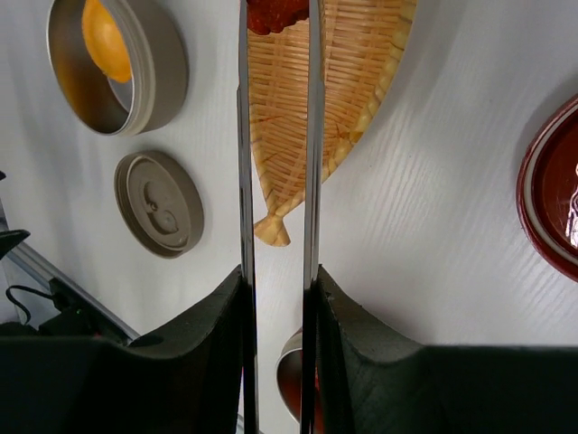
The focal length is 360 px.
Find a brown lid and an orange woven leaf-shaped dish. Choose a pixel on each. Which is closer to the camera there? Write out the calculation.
Brown lid: pixel (157, 196), depth ≈ 37.5 cm
Orange woven leaf-shaped dish: pixel (366, 31), depth ≈ 19.9 cm
Compare the depths: 19.9 < 37.5
Answer: orange woven leaf-shaped dish
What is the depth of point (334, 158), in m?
0.215
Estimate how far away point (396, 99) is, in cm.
21.7
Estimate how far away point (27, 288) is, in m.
0.707
